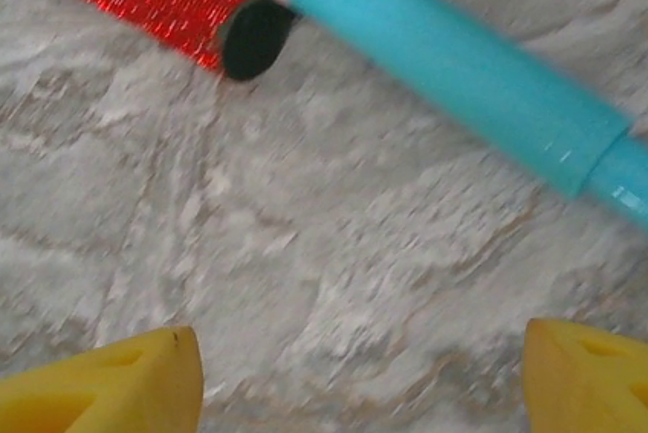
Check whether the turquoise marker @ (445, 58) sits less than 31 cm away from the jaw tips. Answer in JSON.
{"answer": true}
